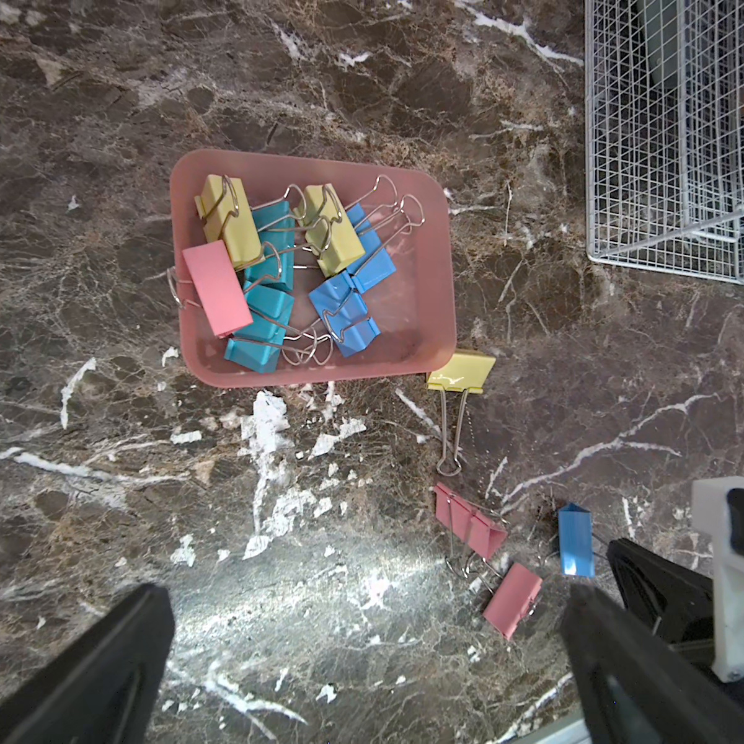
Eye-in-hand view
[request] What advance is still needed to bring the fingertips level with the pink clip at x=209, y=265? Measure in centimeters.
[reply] About 18.7 cm, forward only.
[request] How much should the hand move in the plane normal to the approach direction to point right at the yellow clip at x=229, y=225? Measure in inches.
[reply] Shift 3.3 in left and 1.8 in up.
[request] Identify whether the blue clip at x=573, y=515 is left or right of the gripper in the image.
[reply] Confirmed: right.
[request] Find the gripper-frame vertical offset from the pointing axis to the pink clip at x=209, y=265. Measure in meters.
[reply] Move 0.028 m up.
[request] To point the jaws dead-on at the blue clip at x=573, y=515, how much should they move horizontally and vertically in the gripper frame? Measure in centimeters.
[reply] It's 18.1 cm right and 18.4 cm down.
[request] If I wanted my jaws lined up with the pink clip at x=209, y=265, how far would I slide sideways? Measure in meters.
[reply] Close to 0.094 m left.
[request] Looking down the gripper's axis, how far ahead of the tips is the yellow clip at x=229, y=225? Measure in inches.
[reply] I'd say 7.9 in.
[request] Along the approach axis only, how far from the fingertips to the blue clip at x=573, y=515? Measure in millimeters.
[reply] Close to 211 mm.
